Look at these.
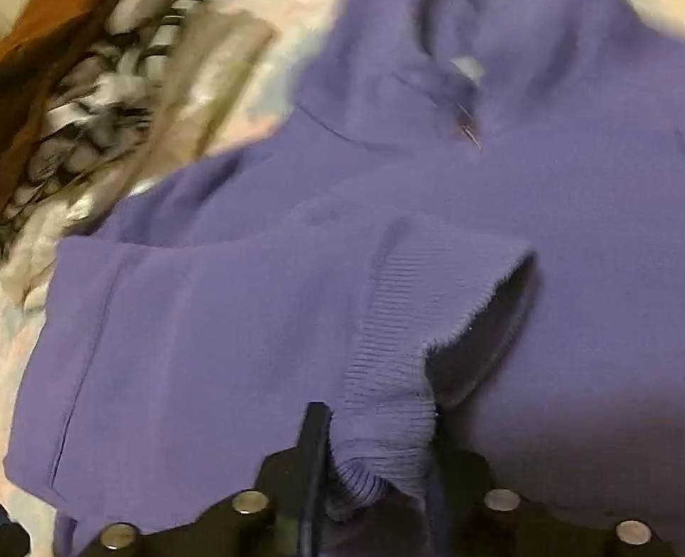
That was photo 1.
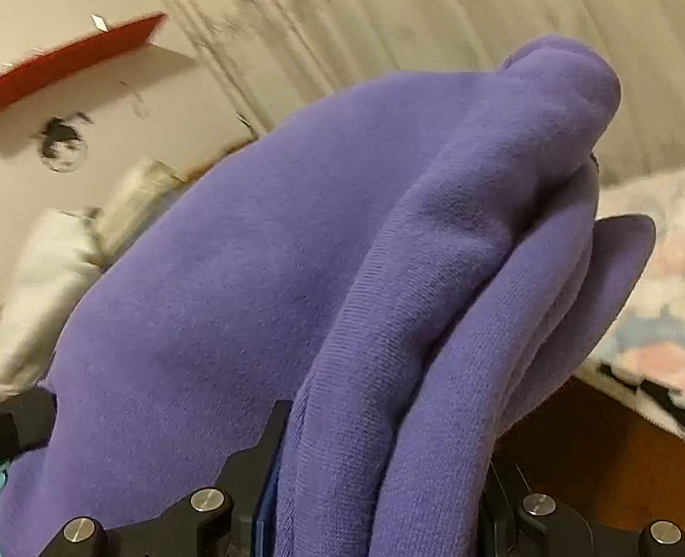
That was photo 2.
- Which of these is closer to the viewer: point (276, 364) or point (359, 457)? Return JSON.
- {"value": "point (359, 457)"}
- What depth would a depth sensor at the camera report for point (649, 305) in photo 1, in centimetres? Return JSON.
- {"value_cm": 12.5}
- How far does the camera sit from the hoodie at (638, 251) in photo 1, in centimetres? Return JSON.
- {"value_cm": 13.4}
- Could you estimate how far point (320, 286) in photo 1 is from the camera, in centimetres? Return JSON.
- {"value_cm": 16.3}
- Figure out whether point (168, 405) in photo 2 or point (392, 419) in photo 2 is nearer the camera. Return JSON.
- {"value": "point (392, 419) in photo 2"}
